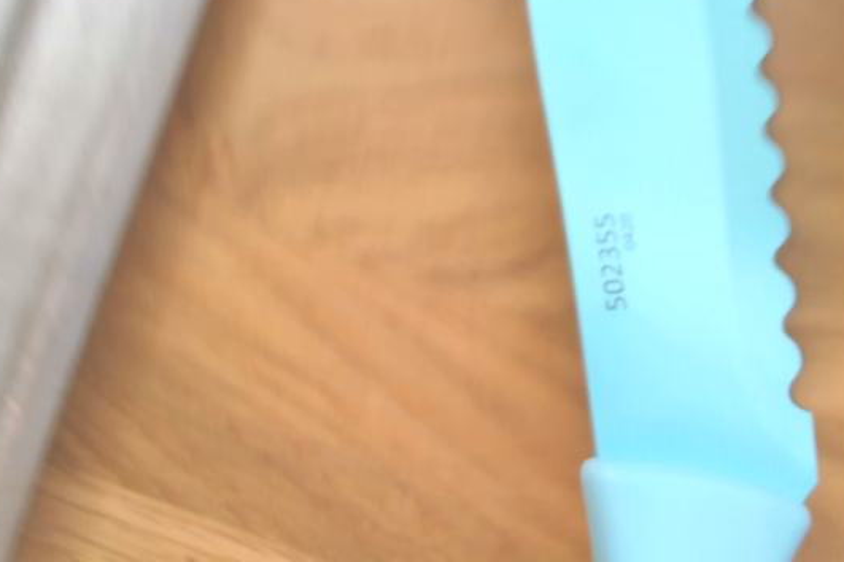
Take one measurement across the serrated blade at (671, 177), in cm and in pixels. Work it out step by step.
Real size ≈ 3.7 cm
Opposite edges: (559, 191), (782, 165)
Size in the image = √((782 - 559)² + (191 - 165)²) = 225 px
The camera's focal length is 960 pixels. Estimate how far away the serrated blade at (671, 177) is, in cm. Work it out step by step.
Distance from the camera = focal length · real size / size in the image = 960 · 3.7 / 225 = 15.8 cm
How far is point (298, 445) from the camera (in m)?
0.167
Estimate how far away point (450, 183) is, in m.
0.166
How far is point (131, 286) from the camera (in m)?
0.168
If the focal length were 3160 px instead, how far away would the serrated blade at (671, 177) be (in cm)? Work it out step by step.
Distance from the camera = focal length · real size / size in the image = 3160 · 3.7 / 225 = 52.0 cm
